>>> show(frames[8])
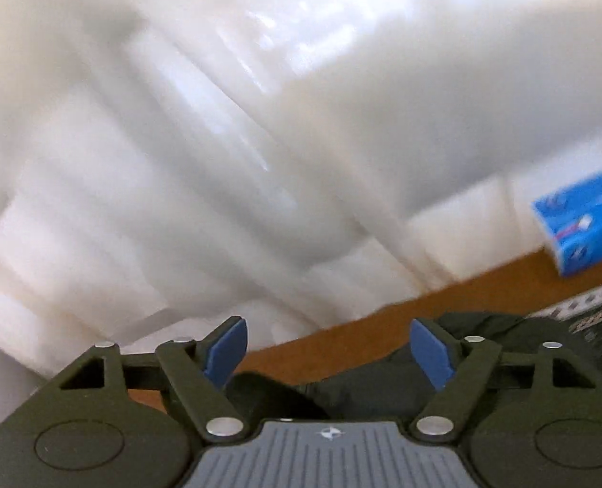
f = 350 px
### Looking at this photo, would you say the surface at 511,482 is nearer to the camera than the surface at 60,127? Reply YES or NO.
YES

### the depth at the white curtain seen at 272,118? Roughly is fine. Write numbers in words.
thirty-three centimetres

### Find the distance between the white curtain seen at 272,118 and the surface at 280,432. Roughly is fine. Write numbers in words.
thirty-one centimetres

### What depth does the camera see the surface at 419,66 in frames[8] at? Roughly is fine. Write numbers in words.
twenty-eight centimetres

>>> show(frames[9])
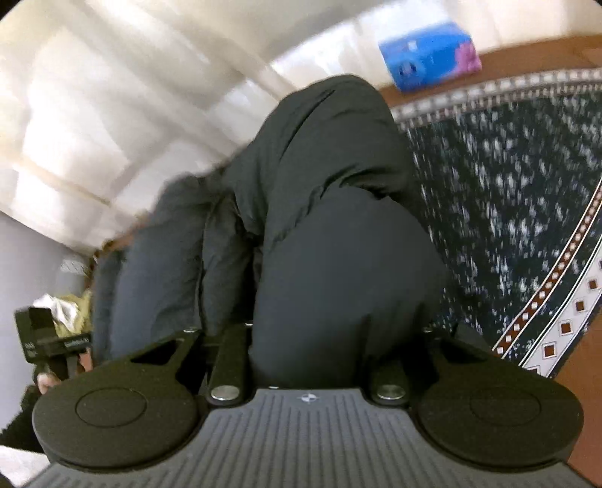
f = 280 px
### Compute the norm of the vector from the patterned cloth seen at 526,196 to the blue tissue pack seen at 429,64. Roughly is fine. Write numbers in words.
twenty-two centimetres

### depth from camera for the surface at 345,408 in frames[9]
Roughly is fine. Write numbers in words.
five centimetres

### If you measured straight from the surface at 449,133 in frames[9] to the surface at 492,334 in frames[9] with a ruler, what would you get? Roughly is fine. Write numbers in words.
twenty-one centimetres

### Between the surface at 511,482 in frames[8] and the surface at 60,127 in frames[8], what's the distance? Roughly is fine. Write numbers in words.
forty-seven centimetres

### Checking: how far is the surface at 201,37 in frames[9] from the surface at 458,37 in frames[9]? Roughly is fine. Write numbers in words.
thirty-seven centimetres

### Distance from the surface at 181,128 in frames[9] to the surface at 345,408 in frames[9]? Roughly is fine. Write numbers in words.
fifty-four centimetres

